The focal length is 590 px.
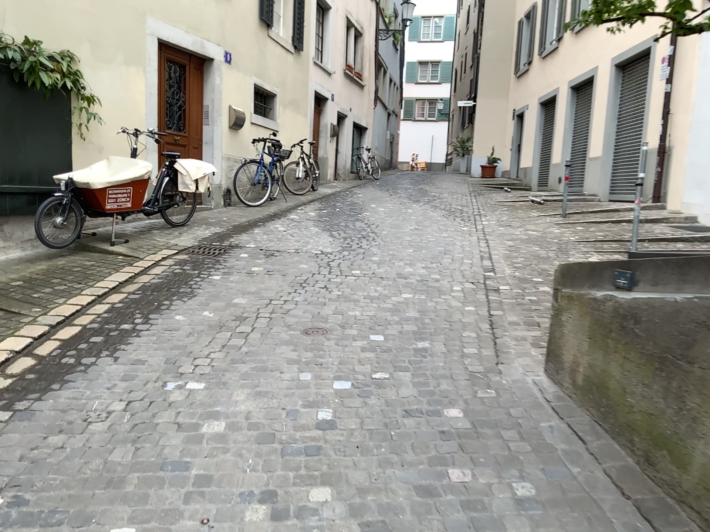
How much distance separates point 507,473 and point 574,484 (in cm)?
25

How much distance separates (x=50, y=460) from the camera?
2428 mm

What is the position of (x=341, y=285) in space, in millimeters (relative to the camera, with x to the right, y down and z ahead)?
(-67, 160, 4938)

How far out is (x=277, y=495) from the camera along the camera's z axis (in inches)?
87.3

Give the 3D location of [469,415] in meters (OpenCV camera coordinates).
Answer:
(0.57, 0.71, 2.80)

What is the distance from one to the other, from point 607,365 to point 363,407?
114 cm

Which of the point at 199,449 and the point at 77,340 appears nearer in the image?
the point at 199,449

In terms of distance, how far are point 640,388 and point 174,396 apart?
215cm

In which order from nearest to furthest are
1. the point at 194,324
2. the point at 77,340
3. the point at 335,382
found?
the point at 335,382, the point at 77,340, the point at 194,324

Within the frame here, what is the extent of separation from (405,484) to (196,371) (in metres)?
1.46

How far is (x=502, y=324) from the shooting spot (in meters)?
4.05

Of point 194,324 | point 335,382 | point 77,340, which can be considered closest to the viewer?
point 335,382

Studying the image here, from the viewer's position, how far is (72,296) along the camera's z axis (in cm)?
441

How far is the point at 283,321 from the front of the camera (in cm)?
404

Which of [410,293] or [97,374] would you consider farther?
[410,293]

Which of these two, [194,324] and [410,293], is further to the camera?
[410,293]

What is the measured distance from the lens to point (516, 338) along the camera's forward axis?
379 cm

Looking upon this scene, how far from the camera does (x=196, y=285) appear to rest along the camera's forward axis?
483 cm

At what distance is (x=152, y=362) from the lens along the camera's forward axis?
3.36 meters

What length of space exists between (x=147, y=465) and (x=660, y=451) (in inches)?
79.5

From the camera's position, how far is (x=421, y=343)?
3.66m

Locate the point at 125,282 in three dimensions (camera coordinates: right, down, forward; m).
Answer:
(-1.81, 0.13, 4.78)

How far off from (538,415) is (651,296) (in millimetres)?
780
